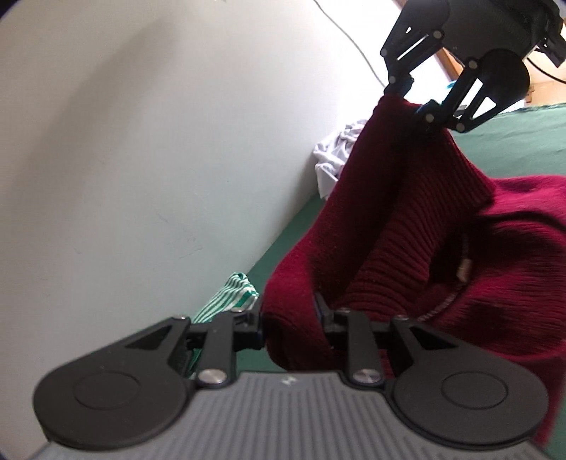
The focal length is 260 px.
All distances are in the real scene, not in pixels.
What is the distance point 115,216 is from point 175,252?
160mm

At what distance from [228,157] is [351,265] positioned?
0.492 metres

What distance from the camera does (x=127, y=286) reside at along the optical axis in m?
0.496

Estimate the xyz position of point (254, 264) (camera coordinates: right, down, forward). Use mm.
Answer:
(-81, 52, 628)

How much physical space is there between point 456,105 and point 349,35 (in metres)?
0.827

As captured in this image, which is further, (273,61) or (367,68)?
(367,68)

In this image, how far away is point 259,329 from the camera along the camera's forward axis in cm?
10.9

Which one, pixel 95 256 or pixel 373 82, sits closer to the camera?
pixel 95 256

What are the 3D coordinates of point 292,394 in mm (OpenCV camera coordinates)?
(1, 36, 56)

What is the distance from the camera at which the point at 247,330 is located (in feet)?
0.344

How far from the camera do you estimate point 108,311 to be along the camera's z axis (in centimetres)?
47.6

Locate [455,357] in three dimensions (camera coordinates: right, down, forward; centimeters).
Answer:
(4.9, 3.4, 6.1)

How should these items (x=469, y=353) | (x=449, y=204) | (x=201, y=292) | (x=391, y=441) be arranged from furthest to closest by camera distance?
(x=201, y=292)
(x=449, y=204)
(x=469, y=353)
(x=391, y=441)

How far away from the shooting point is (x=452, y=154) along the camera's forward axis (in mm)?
173

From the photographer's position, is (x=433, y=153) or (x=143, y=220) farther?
(x=143, y=220)

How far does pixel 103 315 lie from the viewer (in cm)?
47.1

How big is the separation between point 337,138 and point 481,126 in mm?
391

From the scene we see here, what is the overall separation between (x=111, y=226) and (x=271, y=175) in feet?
1.283

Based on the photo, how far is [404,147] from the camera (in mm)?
181

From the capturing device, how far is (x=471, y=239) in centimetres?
17.8

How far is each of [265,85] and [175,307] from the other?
0.586 metres

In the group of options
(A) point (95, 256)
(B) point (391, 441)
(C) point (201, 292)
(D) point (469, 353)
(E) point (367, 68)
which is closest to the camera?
(B) point (391, 441)

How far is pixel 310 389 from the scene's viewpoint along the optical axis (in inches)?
2.27
